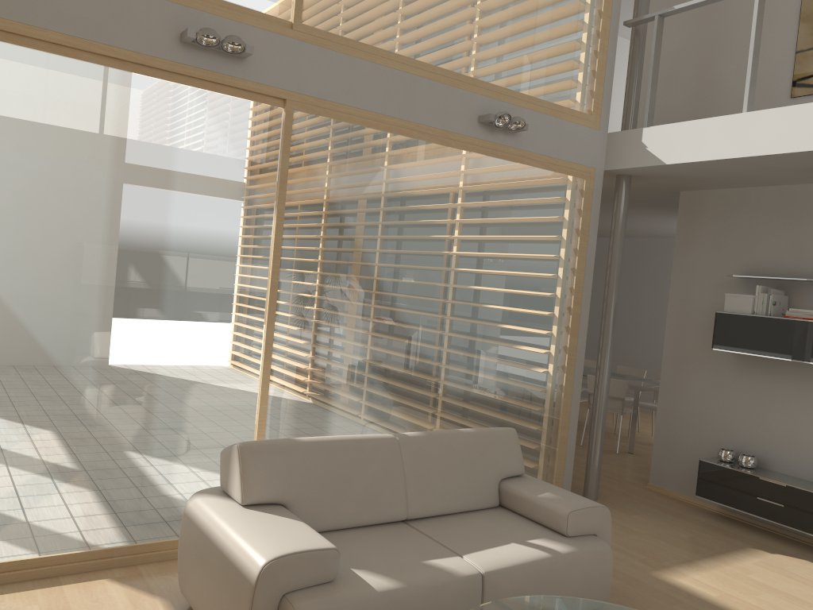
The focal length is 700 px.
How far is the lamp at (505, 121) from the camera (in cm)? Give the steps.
Endpoints: (478, 117), (527, 125)
Real span ≈ 34.6 cm
Apparent span = √((527 - 478)² + (125 - 117)²) = 50 px
Depth = focal length · real span / apparent span = 700 · 34.6 / 50 = 484.4 cm
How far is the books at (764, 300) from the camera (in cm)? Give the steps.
Endpoints: (767, 286), (763, 315)
Real span ≈ 22.9 cm
Apparent span = √((767 - 763)² + (315 - 286)²) = 29 px
Depth = focal length · real span / apparent span = 700 · 22.9 / 29 = 552.8 cm
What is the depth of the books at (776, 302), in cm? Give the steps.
Endpoints: (776, 289), (776, 316)
Real span ≈ 21.3 cm
Apparent span = 316 - 289 = 27 px
Depth = focal length · real span / apparent span = 700 · 21.3 / 27 = 552.2 cm
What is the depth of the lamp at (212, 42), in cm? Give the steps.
Endpoints: (181, 32), (252, 51)
Real span ≈ 38.9 cm
Apparent span = √((252 - 181)² + (51 - 32)²) = 73 px
Depth = focal length · real span / apparent span = 700 · 38.9 / 73 = 373.0 cm
